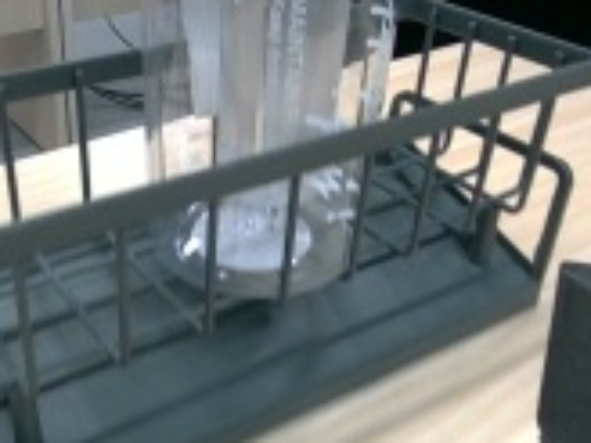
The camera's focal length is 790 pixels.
Question: Depth reading at the surface at (286, 289)?
1. 16.1 centimeters 2. 25.6 centimeters 3. 6.4 centimeters 4. 10.2 centimeters
Answer: 2

Question: Need to know the nearer one: the surface at (81, 253) or the surface at (326, 127).
1. the surface at (326, 127) 2. the surface at (81, 253)
Answer: 1

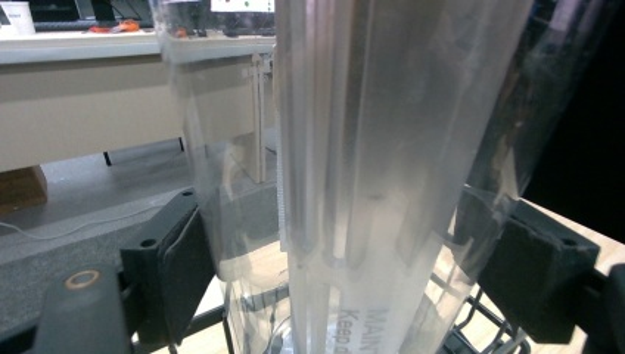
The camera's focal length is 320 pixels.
Question: Depth reading at the surface at (36, 61)?
1. 40.9 centimeters 2. 101.1 centimeters 3. 26.0 centimeters 4. 64.3 centimeters
Answer: 2

Question: Need to know the nearer one: the surface at (31, 83) or the surface at (532, 269).
1. the surface at (532, 269) 2. the surface at (31, 83)
Answer: 1

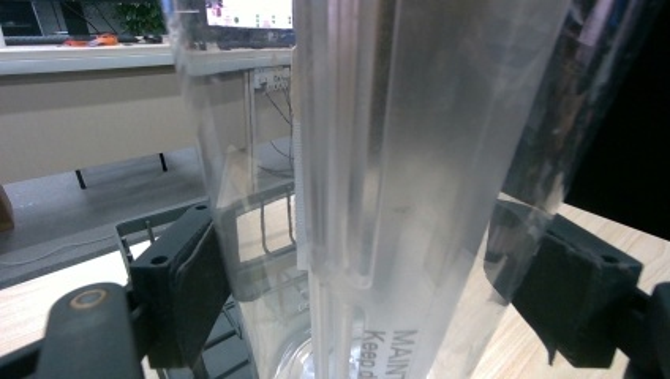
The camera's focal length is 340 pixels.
Question: Depth reading at the surface at (177, 360)?
1. 7.0 centimeters 2. 13.8 centimeters 3. 27.3 centimeters
Answer: 1

Question: Need to know the nearer one: the surface at (593, 289) or the surface at (117, 112).
1. the surface at (593, 289) 2. the surface at (117, 112)
Answer: 1

